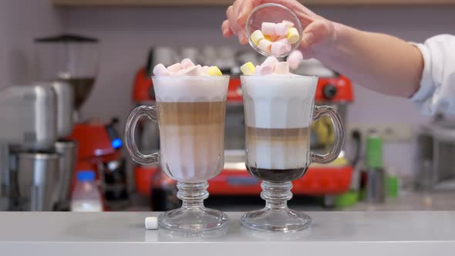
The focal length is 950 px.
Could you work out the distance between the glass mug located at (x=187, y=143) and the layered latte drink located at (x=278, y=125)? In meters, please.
0.098 meters
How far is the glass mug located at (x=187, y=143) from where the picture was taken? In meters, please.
0.995 meters
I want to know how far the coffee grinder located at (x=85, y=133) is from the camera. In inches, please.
70.0 inches
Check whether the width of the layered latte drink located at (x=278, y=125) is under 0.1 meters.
yes
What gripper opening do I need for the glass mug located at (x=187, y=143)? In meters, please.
0.103 meters
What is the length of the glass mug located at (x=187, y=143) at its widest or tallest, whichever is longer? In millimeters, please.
161 millimeters
